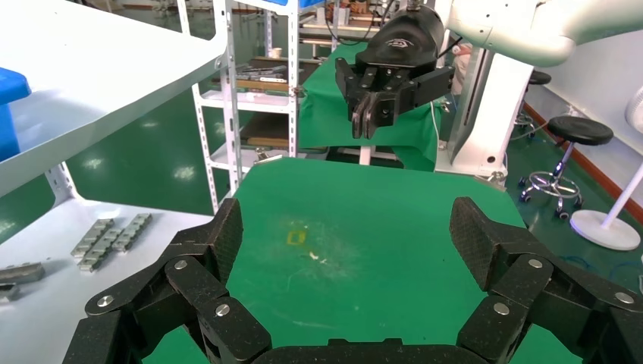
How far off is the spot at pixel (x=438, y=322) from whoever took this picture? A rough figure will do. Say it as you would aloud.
Seventeen inches.

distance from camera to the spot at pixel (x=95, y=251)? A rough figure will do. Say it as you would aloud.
Twenty-five inches.

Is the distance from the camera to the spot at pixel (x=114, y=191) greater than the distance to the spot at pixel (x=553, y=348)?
Yep.

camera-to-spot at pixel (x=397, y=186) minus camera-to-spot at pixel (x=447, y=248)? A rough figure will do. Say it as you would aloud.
Six inches.

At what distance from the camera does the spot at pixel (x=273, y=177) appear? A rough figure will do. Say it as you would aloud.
Twenty-eight inches.

